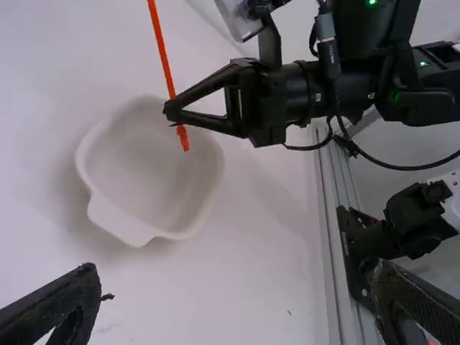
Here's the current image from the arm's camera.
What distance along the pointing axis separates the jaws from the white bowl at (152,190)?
I'd say 8.6 in.
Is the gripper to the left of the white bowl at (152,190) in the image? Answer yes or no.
No.
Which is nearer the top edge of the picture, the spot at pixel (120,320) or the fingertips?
The fingertips are nearer the top of the picture than the spot at pixel (120,320).
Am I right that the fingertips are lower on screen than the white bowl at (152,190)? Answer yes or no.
Yes.
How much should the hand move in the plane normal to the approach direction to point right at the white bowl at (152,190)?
It's 3.9 in left and 3.5 in down in the gripper's frame.
